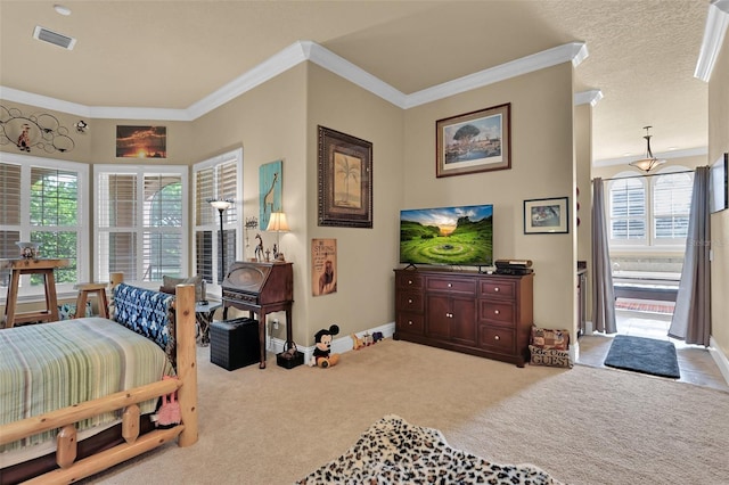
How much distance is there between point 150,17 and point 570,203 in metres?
4.16

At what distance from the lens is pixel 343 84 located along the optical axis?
398 centimetres

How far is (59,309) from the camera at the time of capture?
179 inches

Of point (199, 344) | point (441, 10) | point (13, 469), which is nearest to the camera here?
point (13, 469)

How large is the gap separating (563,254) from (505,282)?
2.17ft

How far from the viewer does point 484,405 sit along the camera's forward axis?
2.64 m

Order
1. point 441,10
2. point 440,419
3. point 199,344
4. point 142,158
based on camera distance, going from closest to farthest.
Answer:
point 440,419
point 441,10
point 199,344
point 142,158

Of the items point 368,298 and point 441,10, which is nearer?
point 441,10

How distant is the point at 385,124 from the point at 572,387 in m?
3.44

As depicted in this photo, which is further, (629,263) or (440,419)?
(629,263)

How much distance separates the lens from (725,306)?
329 centimetres

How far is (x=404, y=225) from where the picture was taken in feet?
15.0

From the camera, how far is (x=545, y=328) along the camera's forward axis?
3.65 m

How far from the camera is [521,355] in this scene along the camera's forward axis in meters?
3.49

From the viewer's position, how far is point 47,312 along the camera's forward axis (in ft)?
13.2

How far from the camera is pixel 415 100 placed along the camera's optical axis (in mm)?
4715

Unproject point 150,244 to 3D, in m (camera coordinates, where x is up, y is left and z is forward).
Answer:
(-0.02, 3.09, 5.21)

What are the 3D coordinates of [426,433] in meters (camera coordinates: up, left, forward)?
(-1.19, -0.39, 2.24)

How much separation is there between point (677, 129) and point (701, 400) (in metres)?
5.32

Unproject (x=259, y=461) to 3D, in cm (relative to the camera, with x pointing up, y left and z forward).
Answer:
(-121, 58, 199)

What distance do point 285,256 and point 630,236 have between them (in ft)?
26.4

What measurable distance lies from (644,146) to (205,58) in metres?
7.98
